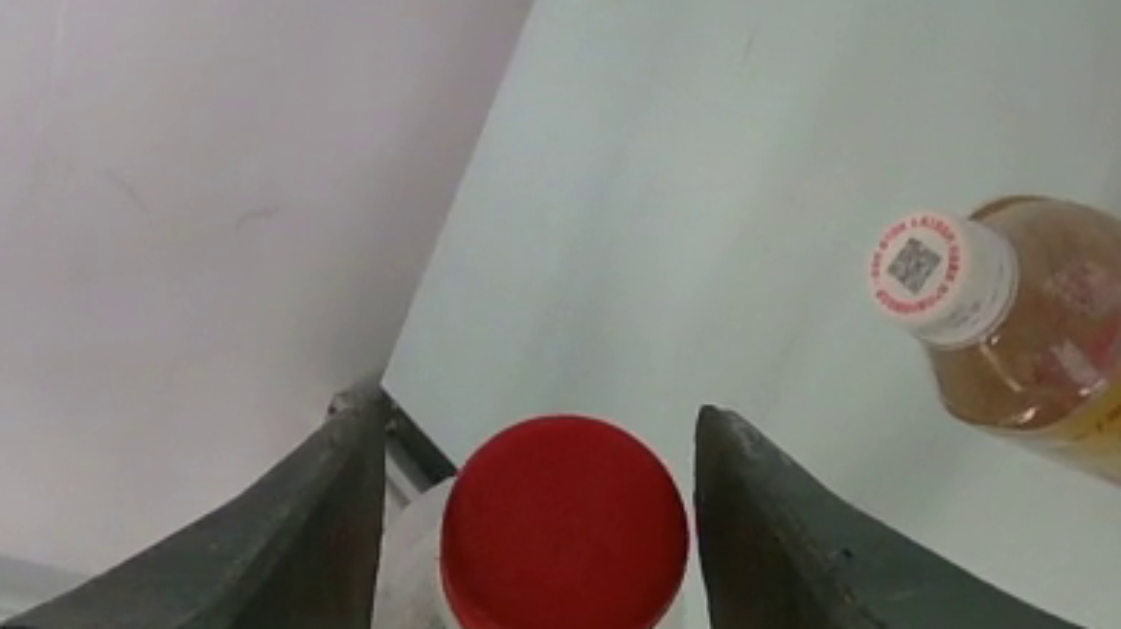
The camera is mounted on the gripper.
ok so the white cap located at 941,271 and the red cap located at 564,550, which one is further away from the camera in this shot
[A] the white cap [B] the red cap
Answer:
[A]
check: width of the white cap located at 941,271 < 1 centimetre?
[A] No [B] Yes
Answer:
[A]
Distance of the red cap located at 564,550 relative to the white cap located at 941,271?
[A] 33.7 centimetres [B] 7.3 centimetres [C] 15.7 centimetres
Answer:
[C]
